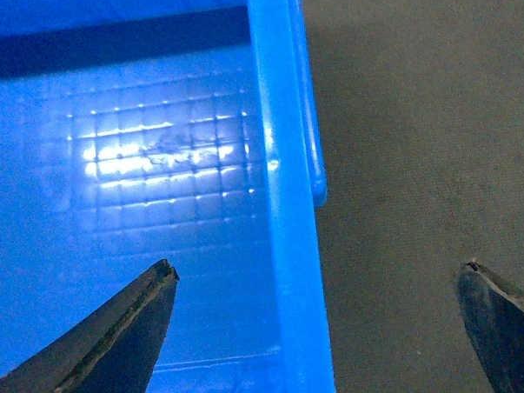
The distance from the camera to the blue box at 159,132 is 29.6cm.
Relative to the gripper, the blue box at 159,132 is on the left.
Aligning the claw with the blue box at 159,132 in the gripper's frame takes 11.9cm to the left and 3.5cm down.
